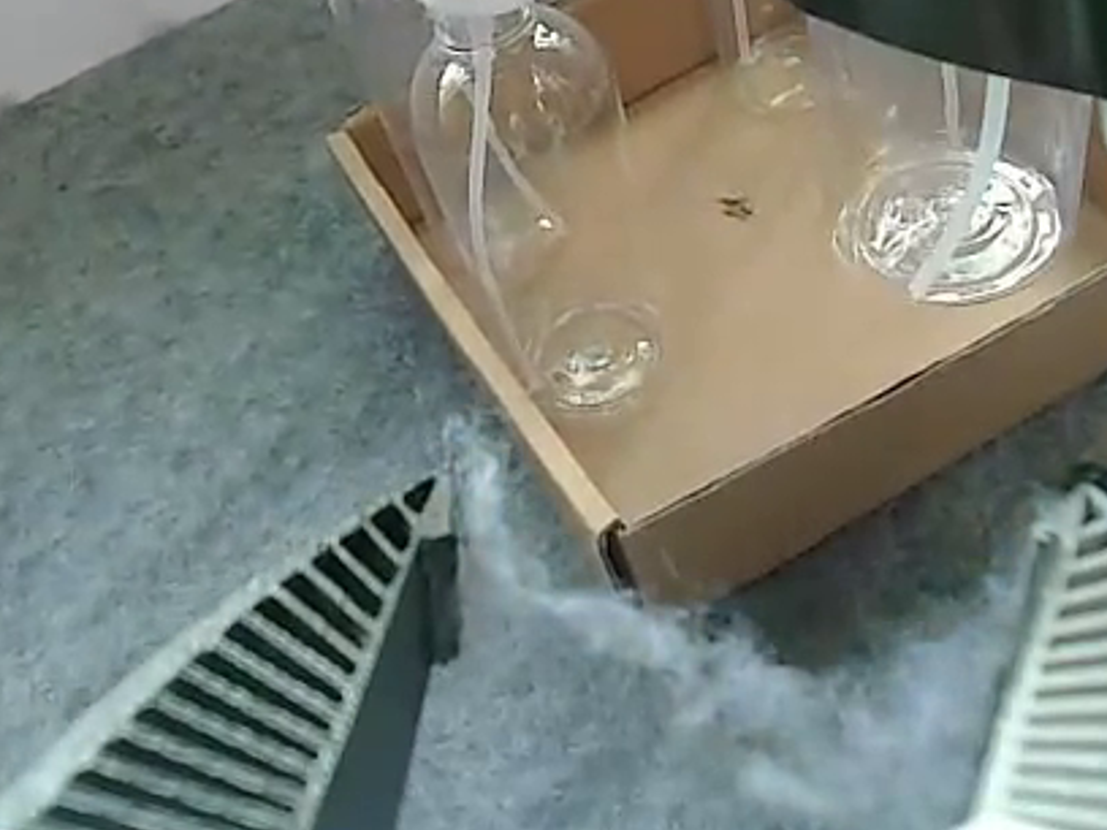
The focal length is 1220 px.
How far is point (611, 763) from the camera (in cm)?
23.1
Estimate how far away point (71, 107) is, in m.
0.443
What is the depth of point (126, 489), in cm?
31.1
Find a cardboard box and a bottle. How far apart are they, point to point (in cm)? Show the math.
Cardboard box: pixel (812, 391), depth ≈ 27.0 cm
Bottle: pixel (511, 80), depth ≈ 22.2 cm
Difference across the image ≈ 9.0 cm
Depth difference = 27.0 − 22.2 = 4.8 cm
Straight-line distance = √(difference across the image² + depth difference²) = √(9.0² + 4.8²) = 10.2 cm
